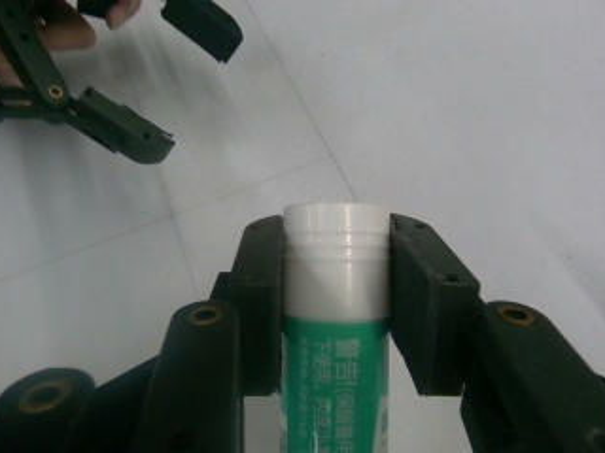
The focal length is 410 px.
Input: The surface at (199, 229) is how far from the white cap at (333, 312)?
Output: Measured point to point, the white cap at (333, 312) and the surface at (199, 229) are 142 millimeters apart.
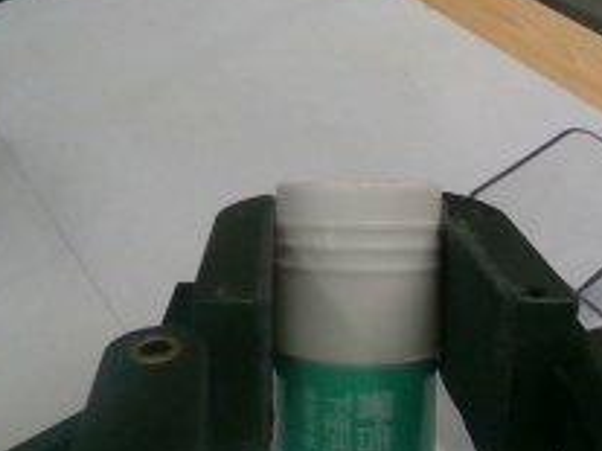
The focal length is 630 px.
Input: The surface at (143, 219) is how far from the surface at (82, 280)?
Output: Measured point to point, the surface at (82, 280) and the surface at (143, 219) are 45 millimeters apart.
